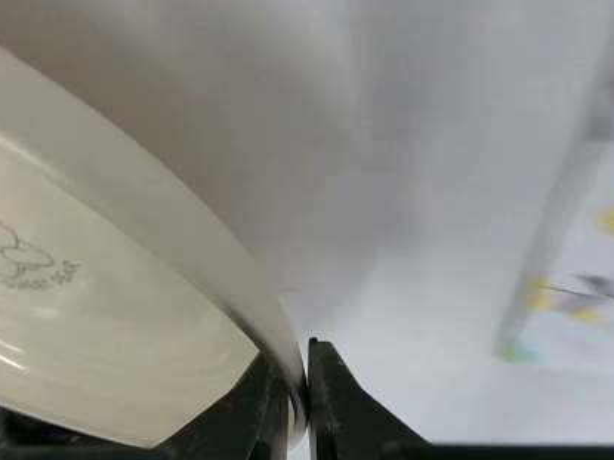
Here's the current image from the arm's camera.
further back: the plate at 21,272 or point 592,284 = point 592,284
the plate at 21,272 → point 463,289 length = 13.5 cm
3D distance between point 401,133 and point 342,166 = 1.8 cm
